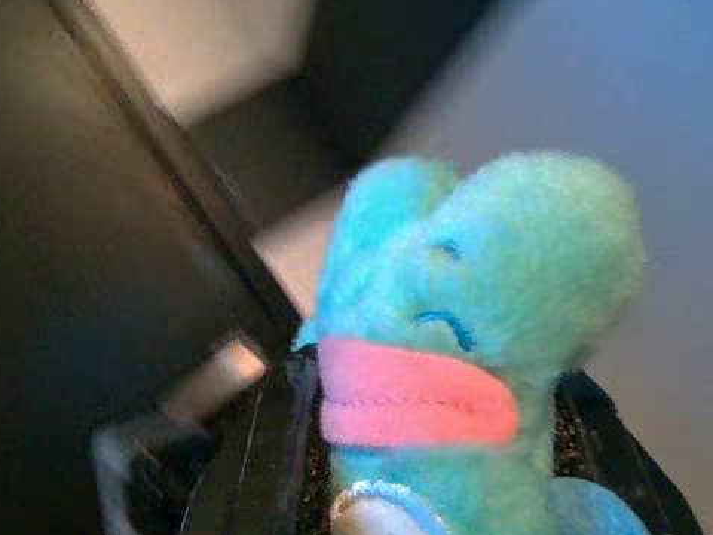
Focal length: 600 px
**Depth reading at the surface at (385, 357)?**
0.073 meters

**Let me check the distance from the surface at (422, 520) to the surface at (548, 528).**
0.015 meters

**What is the distance between the camera and the surface at (378, 500)?**
0.067 meters

